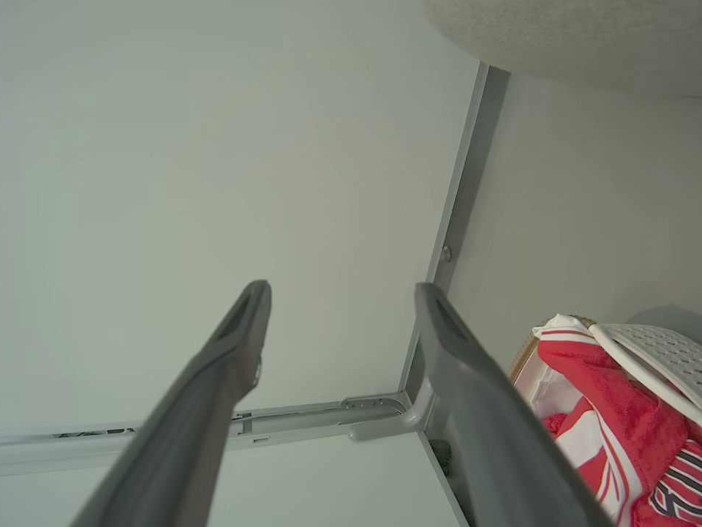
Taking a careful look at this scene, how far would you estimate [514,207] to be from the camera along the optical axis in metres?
0.661

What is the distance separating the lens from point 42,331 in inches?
25.11

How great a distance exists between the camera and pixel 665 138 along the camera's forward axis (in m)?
0.419

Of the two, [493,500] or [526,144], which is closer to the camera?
[493,500]

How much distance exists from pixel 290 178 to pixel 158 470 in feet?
2.017

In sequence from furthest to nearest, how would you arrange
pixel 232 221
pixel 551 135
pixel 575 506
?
1. pixel 232 221
2. pixel 551 135
3. pixel 575 506

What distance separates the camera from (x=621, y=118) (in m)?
0.466

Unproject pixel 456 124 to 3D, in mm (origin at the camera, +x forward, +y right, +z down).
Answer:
(668, 193, -256)

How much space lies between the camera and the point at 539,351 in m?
0.368

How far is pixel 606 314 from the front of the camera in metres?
0.499

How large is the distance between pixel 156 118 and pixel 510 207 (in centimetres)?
62.2

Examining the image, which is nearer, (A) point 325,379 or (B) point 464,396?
(B) point 464,396

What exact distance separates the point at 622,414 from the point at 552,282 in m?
0.321

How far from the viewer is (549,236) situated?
0.590 m

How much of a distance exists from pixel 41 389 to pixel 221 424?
91.2cm

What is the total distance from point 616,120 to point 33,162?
83.5cm

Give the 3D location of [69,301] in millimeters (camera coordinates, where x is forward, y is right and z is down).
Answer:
(626, -522, 70)

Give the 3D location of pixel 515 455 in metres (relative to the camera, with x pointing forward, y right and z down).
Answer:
(0.063, 0.028, 0.033)

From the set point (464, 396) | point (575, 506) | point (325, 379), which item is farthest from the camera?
point (325, 379)

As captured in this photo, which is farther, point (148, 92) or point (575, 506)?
point (148, 92)

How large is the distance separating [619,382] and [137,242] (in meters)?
0.694

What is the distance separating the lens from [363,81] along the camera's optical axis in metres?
0.592

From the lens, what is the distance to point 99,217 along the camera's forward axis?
22.70 inches
